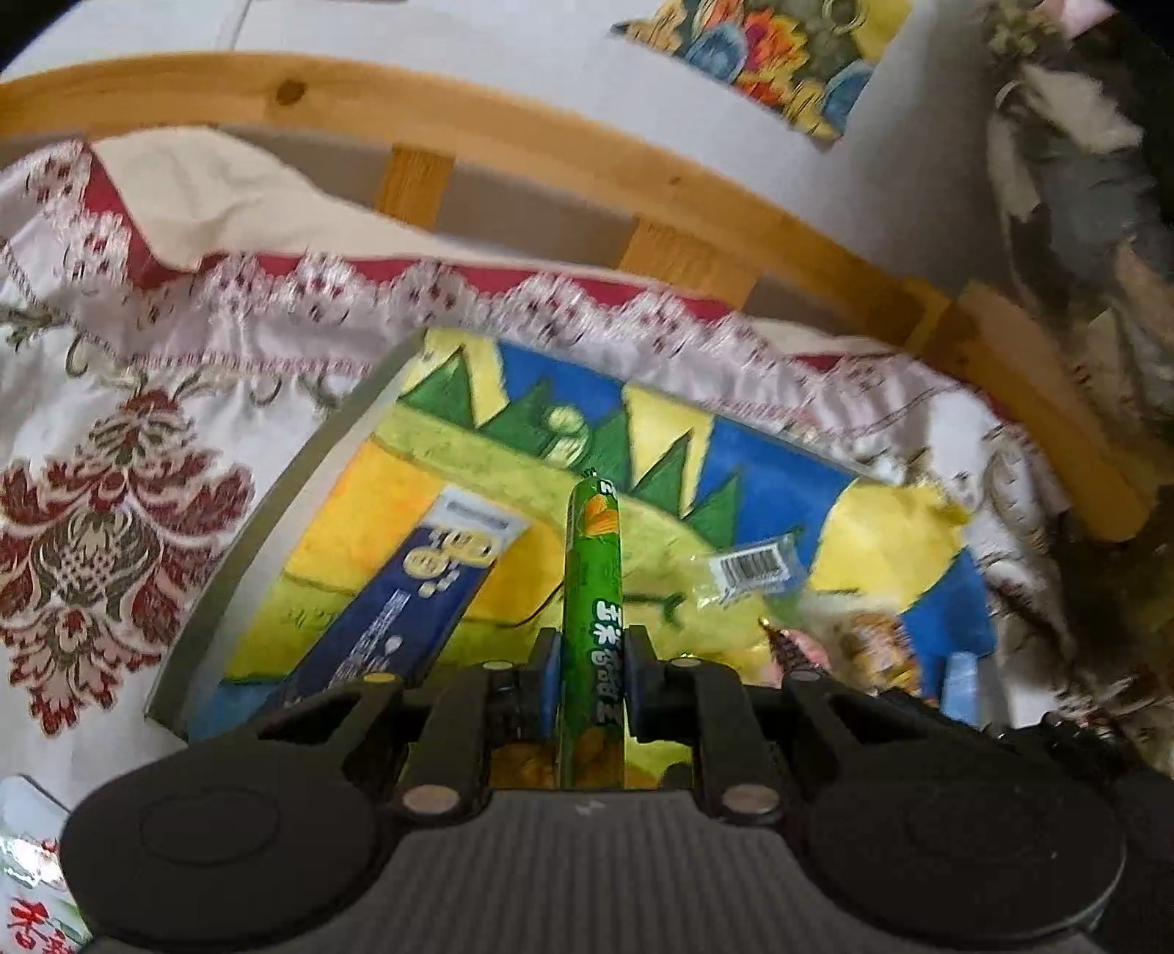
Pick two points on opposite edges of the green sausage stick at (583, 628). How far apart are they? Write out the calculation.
Actual size ≈ 1.6 cm
Edges: (563, 628), (622, 629)
Size in pixels = √((622 - 563)² + (629 - 628)²) = 59 px
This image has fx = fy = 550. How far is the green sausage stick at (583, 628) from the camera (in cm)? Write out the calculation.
Depth = focal length × actual size / size in pixels = 550 × 1.6 / 59 = 14.9 cm
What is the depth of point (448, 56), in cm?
29.2
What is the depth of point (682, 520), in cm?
27.9
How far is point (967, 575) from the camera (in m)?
0.268
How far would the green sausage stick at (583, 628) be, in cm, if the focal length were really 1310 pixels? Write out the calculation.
Depth = focal length × actual size / size in pixels = 1310 × 1.6 / 59 = 35.5 cm
